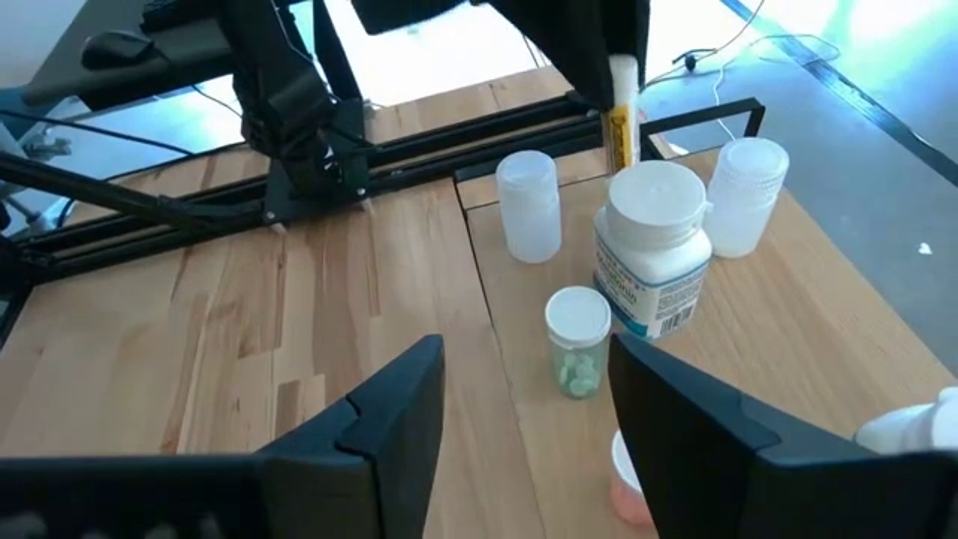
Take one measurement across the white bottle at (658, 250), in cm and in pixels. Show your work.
Real span: about 5.0 cm
Endpoints: (596, 250), (710, 250)
Apparent span = 710 - 596 = 114 px
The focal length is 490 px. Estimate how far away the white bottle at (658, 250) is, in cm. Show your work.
Depth = focal length * real span / apparent span = 490 * 5.0 / 114 = 21.5 cm
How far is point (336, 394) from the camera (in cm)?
42.4
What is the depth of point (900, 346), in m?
0.229
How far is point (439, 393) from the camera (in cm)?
9.3
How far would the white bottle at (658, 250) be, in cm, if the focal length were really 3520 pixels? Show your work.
Depth = focal length * real span / apparent span = 3520 * 5.0 / 114 = 154.4 cm
